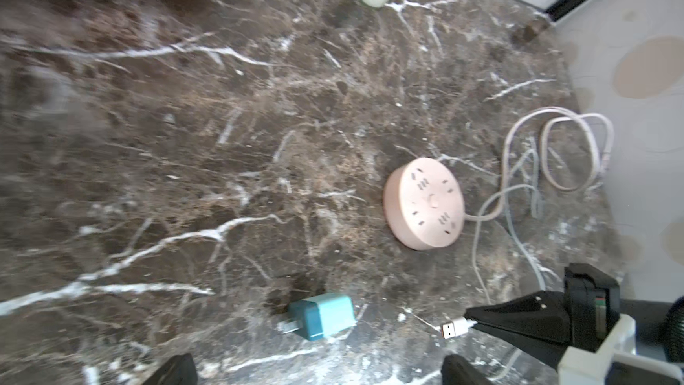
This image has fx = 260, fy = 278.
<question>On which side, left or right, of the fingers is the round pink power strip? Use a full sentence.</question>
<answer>Relative to my fingers, the round pink power strip is on my right.</answer>
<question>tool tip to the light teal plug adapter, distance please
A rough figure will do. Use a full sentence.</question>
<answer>The gap from the gripper tips to the light teal plug adapter is around 12 centimeters.</answer>
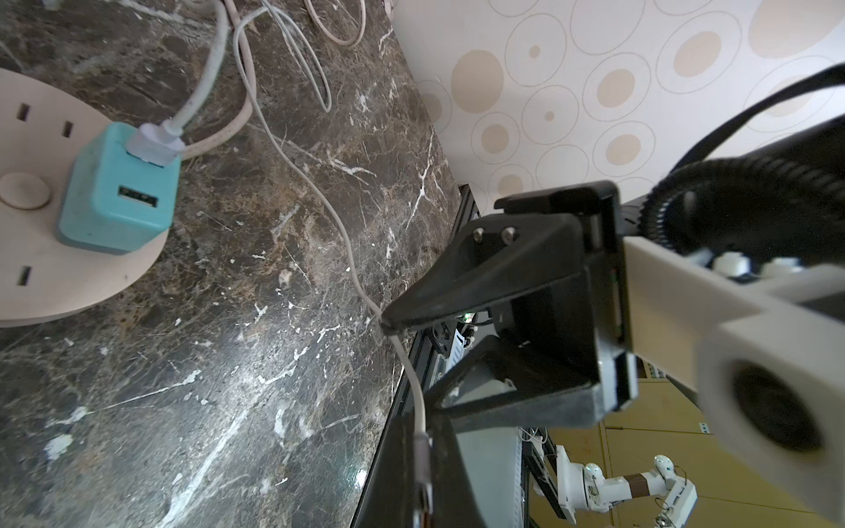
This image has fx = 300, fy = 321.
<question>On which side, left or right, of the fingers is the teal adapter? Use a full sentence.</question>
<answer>Relative to my fingers, the teal adapter is on my left.</answer>
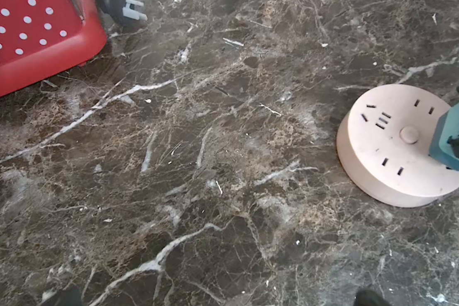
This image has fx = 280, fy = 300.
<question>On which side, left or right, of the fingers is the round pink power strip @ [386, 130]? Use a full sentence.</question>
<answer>Relative to my fingers, the round pink power strip is on my right.</answer>
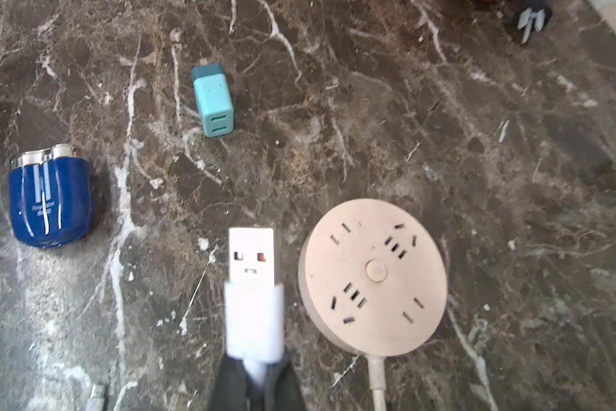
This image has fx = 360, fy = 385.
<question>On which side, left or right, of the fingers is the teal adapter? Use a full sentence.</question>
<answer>Relative to my fingers, the teal adapter is on my left.</answer>
